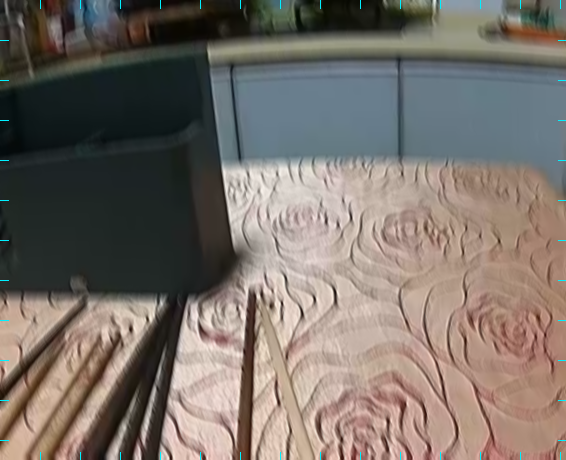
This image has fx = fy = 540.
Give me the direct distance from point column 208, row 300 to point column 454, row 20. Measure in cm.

Approximately 143.9 centimetres.

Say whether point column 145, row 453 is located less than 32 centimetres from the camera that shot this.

Yes.

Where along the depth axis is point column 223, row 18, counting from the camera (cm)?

Approximately 141.3 centimetres.

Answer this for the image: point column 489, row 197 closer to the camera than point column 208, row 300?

No.

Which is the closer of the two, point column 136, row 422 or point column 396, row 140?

Point column 136, row 422.

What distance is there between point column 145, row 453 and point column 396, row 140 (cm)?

Approximately 102.4 centimetres.

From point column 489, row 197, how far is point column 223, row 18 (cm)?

Approximately 112.6 centimetres.

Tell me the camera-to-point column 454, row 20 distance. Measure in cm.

Approximately 150.4 centimetres.

